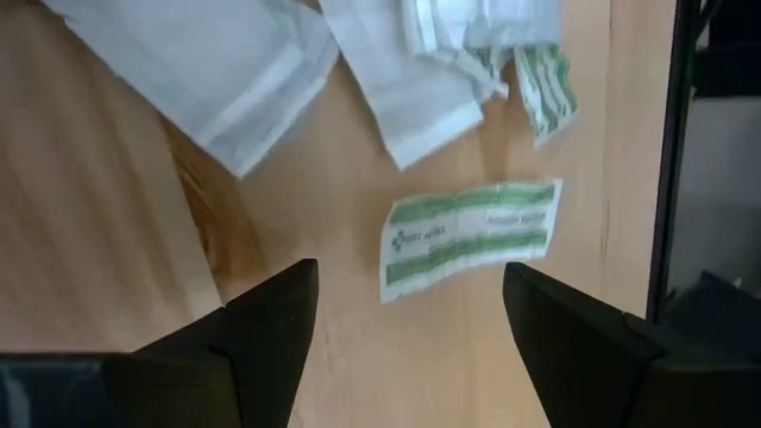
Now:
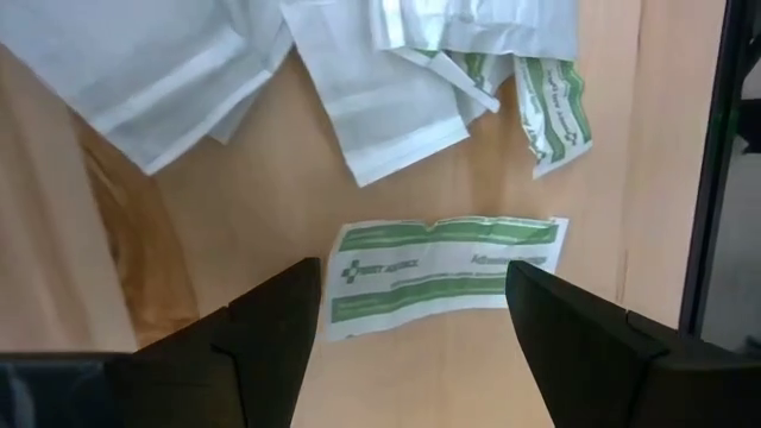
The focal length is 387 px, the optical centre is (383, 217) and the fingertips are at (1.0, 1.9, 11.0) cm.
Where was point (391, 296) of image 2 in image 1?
[428, 258]
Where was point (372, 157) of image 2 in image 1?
[409, 142]
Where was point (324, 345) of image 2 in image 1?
[380, 304]
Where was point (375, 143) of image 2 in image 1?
[410, 130]
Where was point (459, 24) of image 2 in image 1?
[476, 26]
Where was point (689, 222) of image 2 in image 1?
[656, 173]
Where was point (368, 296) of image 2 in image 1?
[411, 260]
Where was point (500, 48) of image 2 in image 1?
[505, 41]
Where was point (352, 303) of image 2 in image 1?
[400, 267]
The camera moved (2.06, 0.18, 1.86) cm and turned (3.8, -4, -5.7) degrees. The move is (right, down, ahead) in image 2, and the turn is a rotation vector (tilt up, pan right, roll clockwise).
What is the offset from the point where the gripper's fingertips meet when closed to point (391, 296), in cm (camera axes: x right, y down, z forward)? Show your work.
Match in image 1: (428, 258)
Lens distortion: small
With the camera's turn undone = (428, 258) rotated by (-3.8, 4, 5.7) degrees = (450, 290)
Parallax in x = 450 - 391 = 59 px
Pixels from centre = 450 - 383 = 67 px
Depth = (focal length * move right - pixels from centre * move ahead) / parallax = (387 * 2.06 - 67 * 1.86) / 59 = (797.22 - 124.62) / 59 = 672.6 / 59 = 11.4 cm
Right of the camera = (x - centre x) * depth / focal length = (391 - 383) * 11.4 / 387 = 0.2 cm
Down from the camera = (y - centre y) * depth / focal length = (296 - 217) * 11.4 / 387 = 2.3 cm
From the fingertips = (right, down, depth) - fingertips = (0.2, 2.3, 11.4) - (1.0, 1.9, 11.0) = (-0.8, 0.4, 0.4) cm
Between the fingers? yes
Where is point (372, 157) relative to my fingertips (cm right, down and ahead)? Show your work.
Match in image 1: (409, 142)
Lens distortion: small
With the camera's turn undone = (409, 142) rotated by (-3.8, 4, 5.7) degrees = (442, 172)
Parallax in x = 442 - 372 = 70 px
Pixels from centre = 442 - 383 = 59 px
Depth = (focal length * move right - pixels from centre * move ahead) / parallax = (387 * 2.06 - 59 * 1.86) / 70 = (797.22 - 109.74) / 70 = 687.48 / 70 = 9.8 cm
Right of the camera = (x - centre x) * depth / focal length = (372 - 383) * 9.8 / 387 = -0.3 cm
Down from the camera = (y - centre y) * depth / focal length = (157 - 217) * 9.8 / 387 = -1.5 cm
From the fingertips = (right, down, depth) - fingertips = (-0.3, -1.5, 9.8) - (1.0, 1.9, 11.0) = (-1.3, -3.4, -1.2) cm
Between the fingers? no
